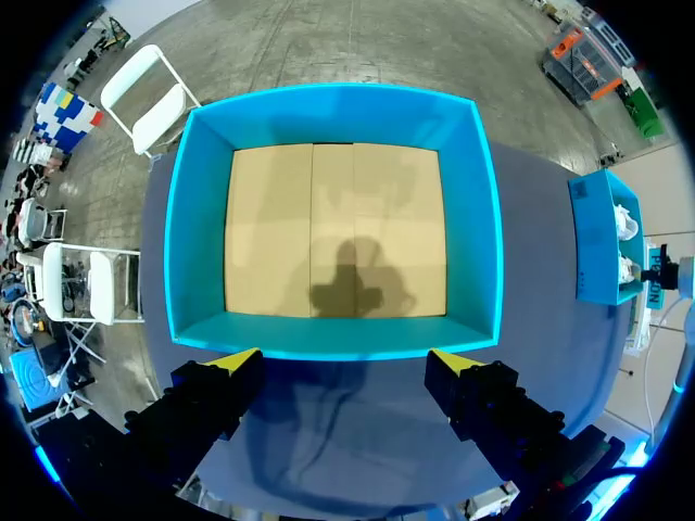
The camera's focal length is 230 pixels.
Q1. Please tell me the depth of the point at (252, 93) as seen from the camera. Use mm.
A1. The point at (252, 93) sits about 206 mm away.

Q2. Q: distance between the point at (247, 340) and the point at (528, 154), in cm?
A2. Estimated: 62.2 cm.

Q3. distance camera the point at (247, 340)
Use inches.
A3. Maybe 8.8 in.

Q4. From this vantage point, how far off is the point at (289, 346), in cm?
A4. I'd estimate 21.7 cm.

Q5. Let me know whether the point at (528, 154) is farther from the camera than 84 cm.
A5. no

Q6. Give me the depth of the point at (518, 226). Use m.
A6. The camera is 0.344 m from the point at (518, 226).

